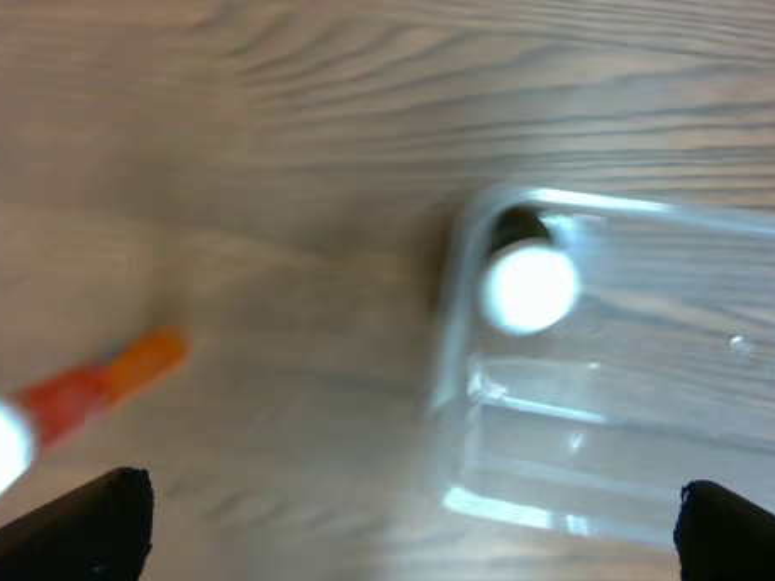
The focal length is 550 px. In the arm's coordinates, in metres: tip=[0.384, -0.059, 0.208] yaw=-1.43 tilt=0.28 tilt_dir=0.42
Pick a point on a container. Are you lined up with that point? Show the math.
Container: pixel (740, 366)
Where the gripper would land: (443, 296)
Error right in the image ≈ 0.163 m
Error up in the image ≈ -0.034 m
Image right, in the arm's axes = (cos(yaw), sin(yaw)) = (cos(-1.43), sin(-1.43)) = (0.140, -0.990)
Image up, in the arm's axes = (-sin(yaw), cos(yaw)) = (0.990, 0.140)
Move = error right × image right + error up × image up = 0.163 × (0.140, -0.990) + (-0.034) × (0.990, 0.140) = (-0.011, -0.166) m
Goal = tip + move = (0.384, -0.059) + (-0.011, -0.166) = (0.373, -0.225) m
Length of the move = √((-0.011)² + (-0.166)²) = 0.166 m
Lined up (within 0.02 m)? 0.166 ≥ 0.02, so no
